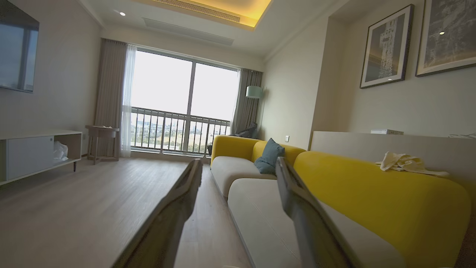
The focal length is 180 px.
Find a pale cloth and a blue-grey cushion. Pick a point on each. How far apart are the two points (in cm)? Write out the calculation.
Pale cloth: pixel (405, 164), depth: about 81.7 cm
Blue-grey cushion: pixel (269, 162), depth: about 167.9 cm
Gap in the image plane: about 48.6 cm
Depth gap = 167.9 - 81.7 = 86.2 cm
Straight-line distance = sqrt(gap in the image plane^2 + depth gap^2) = sqrt(48.6^2 + 86.2^2) = 99.0 cm
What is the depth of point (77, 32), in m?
2.169
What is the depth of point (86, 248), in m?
0.950
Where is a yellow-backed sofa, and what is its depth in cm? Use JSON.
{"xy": [372, 186], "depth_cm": 87.9}
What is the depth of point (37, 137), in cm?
143.4
